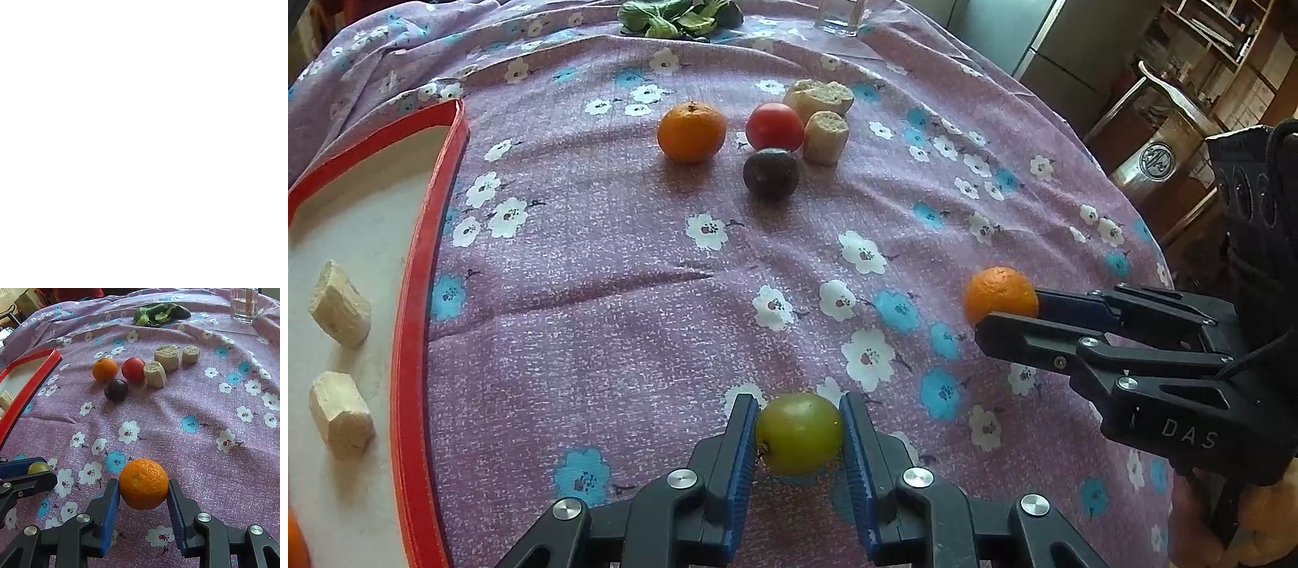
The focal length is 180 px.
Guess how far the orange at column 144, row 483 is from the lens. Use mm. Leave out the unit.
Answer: 106
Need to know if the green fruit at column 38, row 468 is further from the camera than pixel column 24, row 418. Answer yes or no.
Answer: No
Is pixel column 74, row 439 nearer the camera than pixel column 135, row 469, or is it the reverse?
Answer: pixel column 135, row 469
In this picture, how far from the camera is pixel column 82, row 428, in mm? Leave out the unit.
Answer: 199
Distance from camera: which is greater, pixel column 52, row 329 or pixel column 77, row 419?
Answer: pixel column 52, row 329
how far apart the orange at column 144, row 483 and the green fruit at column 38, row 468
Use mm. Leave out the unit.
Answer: 108
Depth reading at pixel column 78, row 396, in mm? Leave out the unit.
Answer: 242
